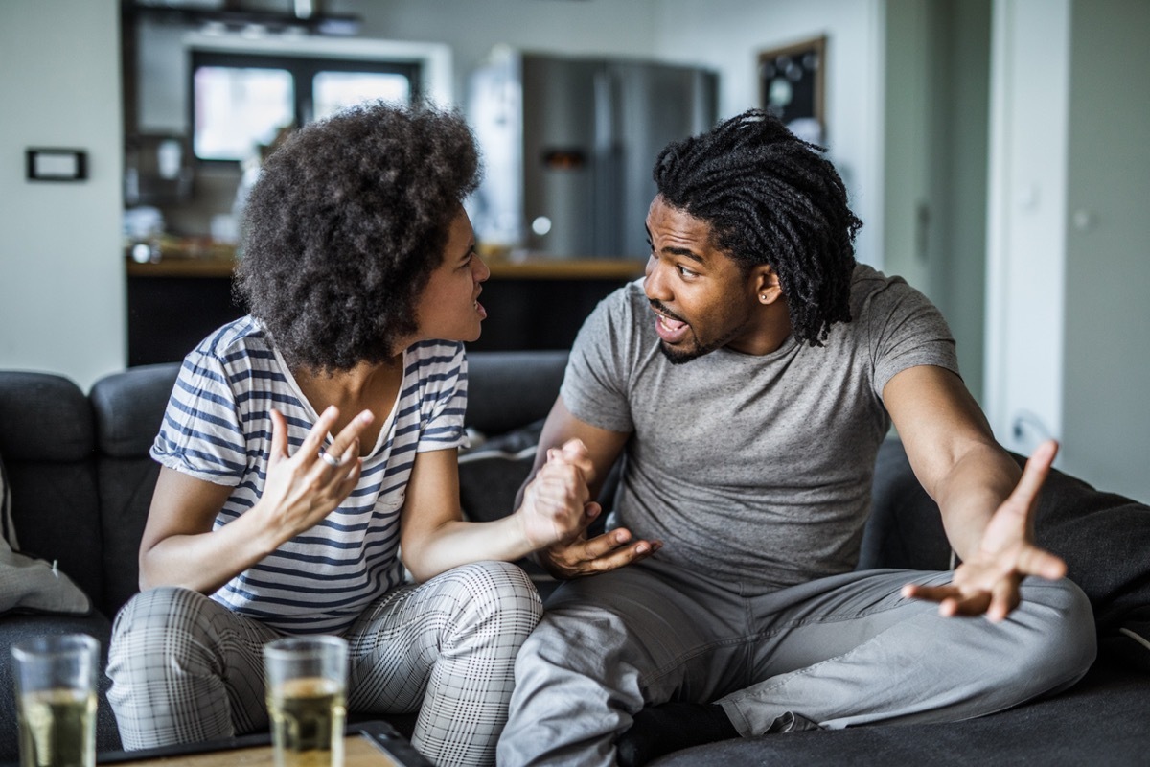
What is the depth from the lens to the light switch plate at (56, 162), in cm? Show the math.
Edges: (26, 164), (87, 165)
True size across the line of sight ~ 17.6 cm
Apparent size = sqrt((87 - 26)**2 + (165 - 164)**2) = 61 px
Focal length ~ 1200 px
Distance = focal length * true size / apparent size = 1200 * 17.6 / 61 = 346.2 cm
